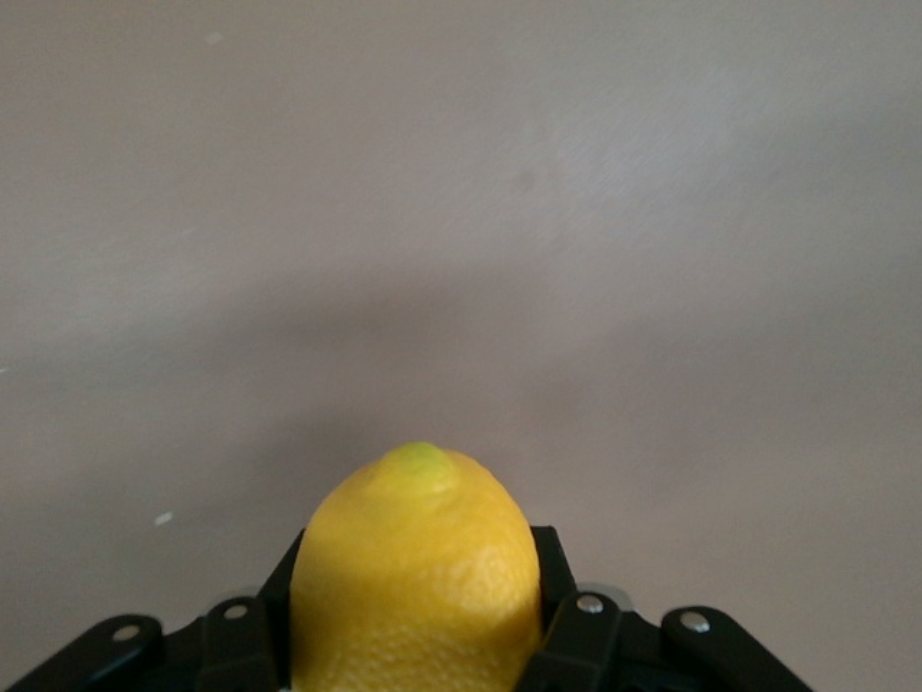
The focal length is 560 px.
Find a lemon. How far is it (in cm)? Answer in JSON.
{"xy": [418, 583], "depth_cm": 10.6}
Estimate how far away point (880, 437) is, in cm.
25.1
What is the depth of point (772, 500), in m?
0.256
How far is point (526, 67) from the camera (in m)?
0.223
